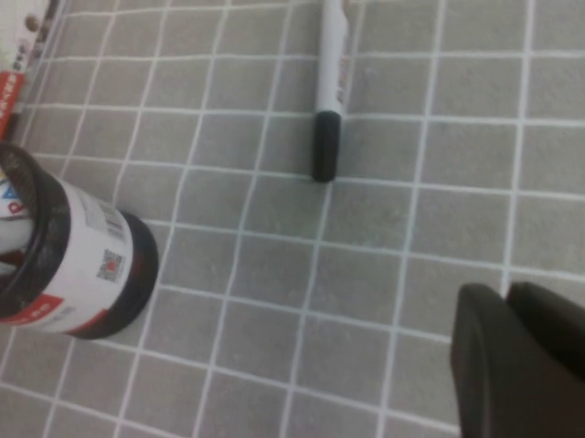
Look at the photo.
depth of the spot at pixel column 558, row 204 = 270 mm
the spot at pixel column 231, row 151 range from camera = 345 mm
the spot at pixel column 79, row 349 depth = 339 mm
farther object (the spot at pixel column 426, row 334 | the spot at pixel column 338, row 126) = The spot at pixel column 338, row 126
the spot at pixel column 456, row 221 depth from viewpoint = 284 mm
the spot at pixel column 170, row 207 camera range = 348 mm
